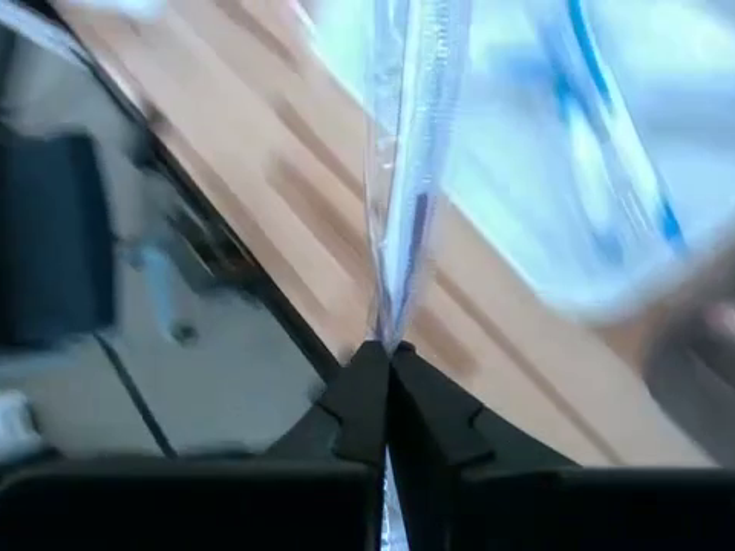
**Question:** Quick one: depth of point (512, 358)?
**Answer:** about 11.6 inches

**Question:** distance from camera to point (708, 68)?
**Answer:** about 9.0 inches

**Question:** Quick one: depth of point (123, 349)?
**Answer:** about 79.9 inches

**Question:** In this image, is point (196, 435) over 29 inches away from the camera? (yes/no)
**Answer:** yes

